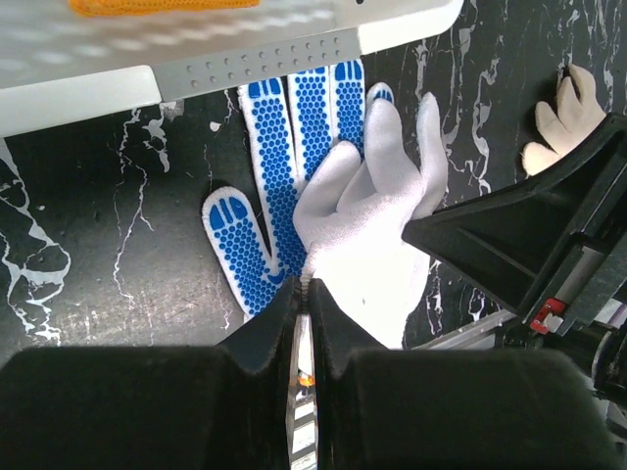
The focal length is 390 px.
- Euclidean distance the surface at x=467, y=192 to the surface at x=528, y=290 (cm): 16
- camera proximity the surface at x=586, y=133 vs the surface at x=65, y=146: surface at x=65, y=146
- distance camera to the surface at x=528, y=290 (cm): 19
- far object the surface at x=419, y=232 vs the surface at x=482, y=95: surface at x=482, y=95
- Euclidean the surface at x=482, y=95–the surface at x=586, y=133 (cm): 17
- true distance the surface at x=65, y=146 to the surface at x=467, y=305 (cm): 35
- estimated depth of the surface at x=467, y=192 (cm): 33
- range to the surface at x=467, y=305 (cm): 37
